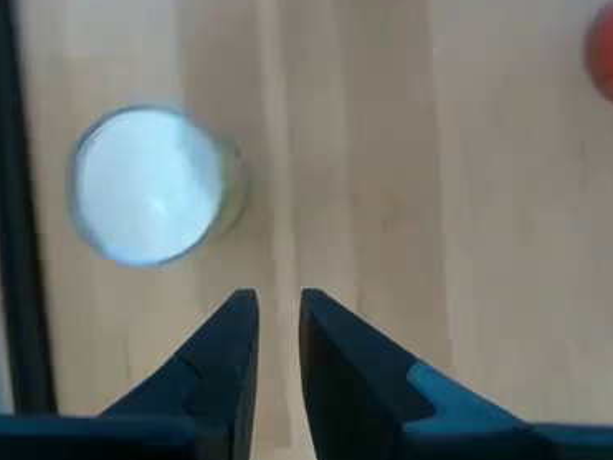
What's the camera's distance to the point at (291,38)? 30.2cm
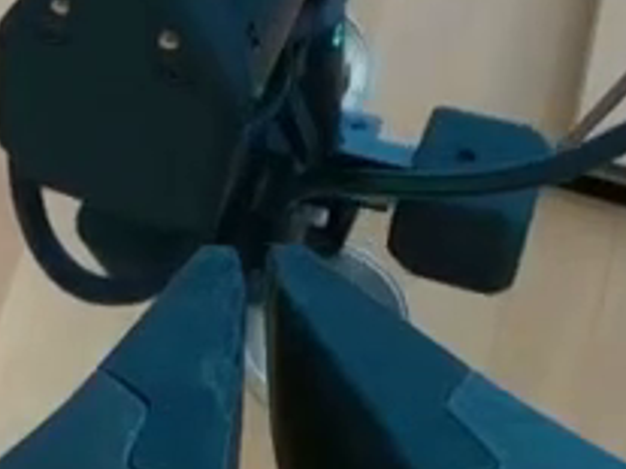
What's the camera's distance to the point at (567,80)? 53.6cm
